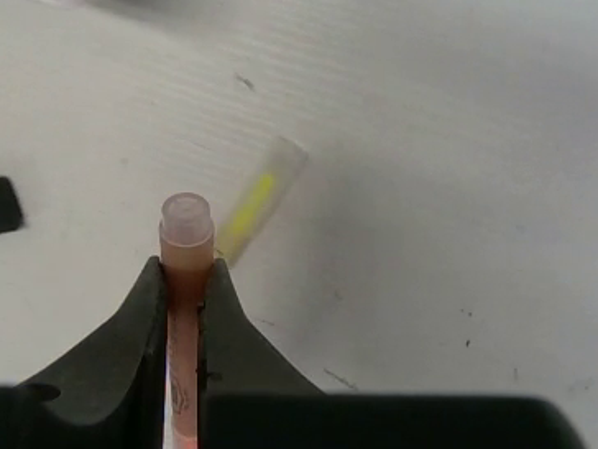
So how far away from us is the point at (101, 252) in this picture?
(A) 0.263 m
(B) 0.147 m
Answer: (A) 0.263 m
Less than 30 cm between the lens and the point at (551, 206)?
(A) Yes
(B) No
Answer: (A) Yes
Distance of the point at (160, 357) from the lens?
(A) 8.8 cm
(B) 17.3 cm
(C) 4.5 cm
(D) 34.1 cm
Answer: (A) 8.8 cm
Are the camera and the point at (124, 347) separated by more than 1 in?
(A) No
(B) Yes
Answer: (B) Yes
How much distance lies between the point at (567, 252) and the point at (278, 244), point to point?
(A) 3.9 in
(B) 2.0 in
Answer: (A) 3.9 in
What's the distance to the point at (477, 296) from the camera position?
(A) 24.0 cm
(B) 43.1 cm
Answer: (A) 24.0 cm
